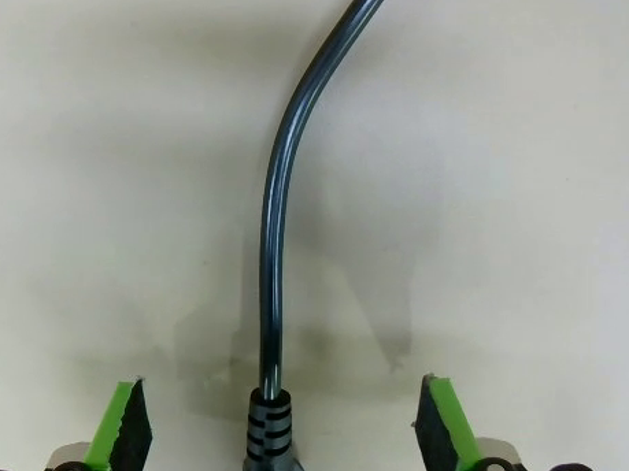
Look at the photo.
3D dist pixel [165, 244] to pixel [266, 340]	42 millimetres
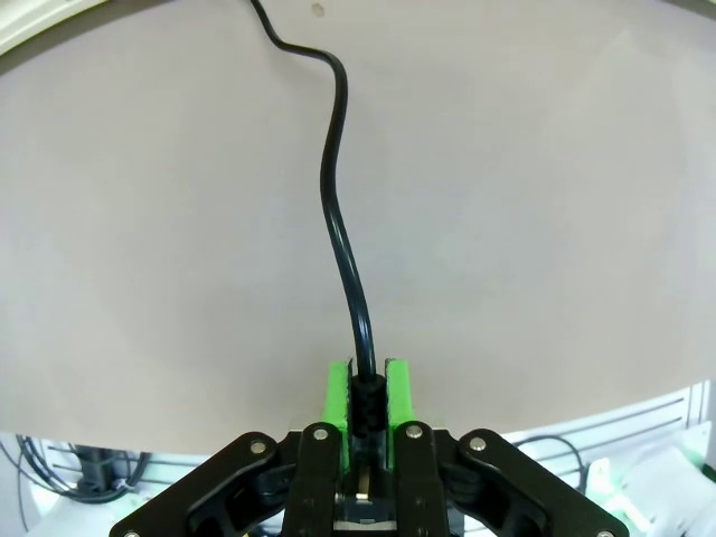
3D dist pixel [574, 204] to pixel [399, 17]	208 millimetres
